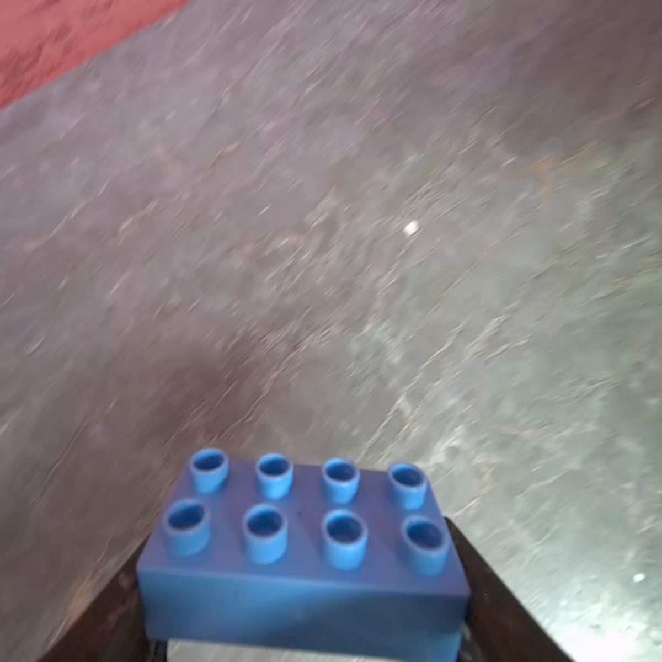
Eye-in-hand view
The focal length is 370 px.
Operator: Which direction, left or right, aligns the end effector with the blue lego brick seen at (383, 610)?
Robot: Right.
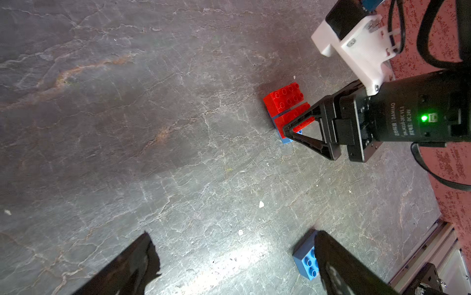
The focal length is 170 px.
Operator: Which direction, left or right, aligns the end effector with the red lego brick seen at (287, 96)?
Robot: Right.
